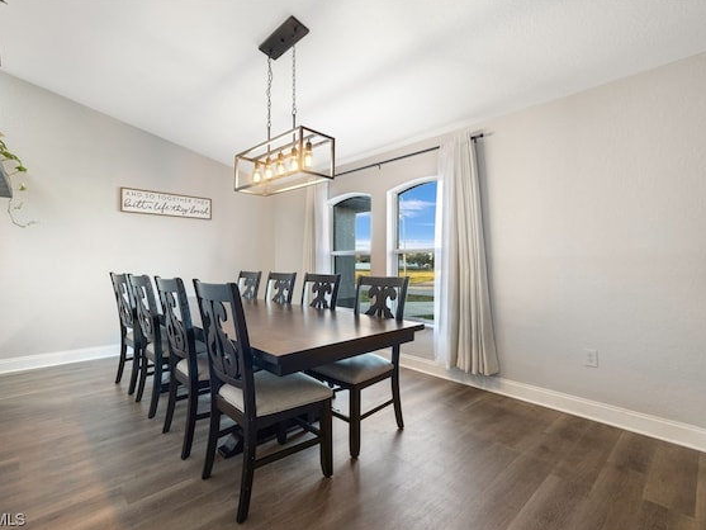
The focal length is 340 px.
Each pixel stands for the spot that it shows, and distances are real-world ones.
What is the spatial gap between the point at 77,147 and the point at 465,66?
4086 mm

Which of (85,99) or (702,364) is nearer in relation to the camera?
(702,364)

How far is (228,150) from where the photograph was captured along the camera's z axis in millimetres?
4462

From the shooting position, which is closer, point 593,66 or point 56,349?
point 593,66

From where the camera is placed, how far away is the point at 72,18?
244 cm

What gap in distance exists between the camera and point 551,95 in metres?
2.69

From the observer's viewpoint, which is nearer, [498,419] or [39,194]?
[498,419]

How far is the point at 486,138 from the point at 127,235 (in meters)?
4.13

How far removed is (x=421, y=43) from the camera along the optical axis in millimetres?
2338

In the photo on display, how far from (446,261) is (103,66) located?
360 centimetres

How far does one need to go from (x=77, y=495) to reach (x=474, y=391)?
281 centimetres

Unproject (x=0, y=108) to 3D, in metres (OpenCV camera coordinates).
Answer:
(-3.50, -1.55, 3.29)

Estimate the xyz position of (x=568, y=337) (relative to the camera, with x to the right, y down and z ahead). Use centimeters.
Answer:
(165, 56, 268)

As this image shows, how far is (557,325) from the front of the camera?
2733 mm

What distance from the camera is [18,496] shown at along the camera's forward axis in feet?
5.24

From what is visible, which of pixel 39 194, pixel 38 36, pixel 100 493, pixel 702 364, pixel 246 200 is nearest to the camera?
pixel 100 493

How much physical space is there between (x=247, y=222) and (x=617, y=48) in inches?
178

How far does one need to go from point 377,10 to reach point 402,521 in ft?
9.15

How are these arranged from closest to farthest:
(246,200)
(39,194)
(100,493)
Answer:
(100,493), (39,194), (246,200)

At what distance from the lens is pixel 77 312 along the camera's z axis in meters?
3.76

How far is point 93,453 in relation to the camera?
1.96m

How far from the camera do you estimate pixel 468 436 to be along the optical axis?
7.39ft

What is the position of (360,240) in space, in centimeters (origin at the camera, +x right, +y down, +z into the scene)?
(9, -33, 451)
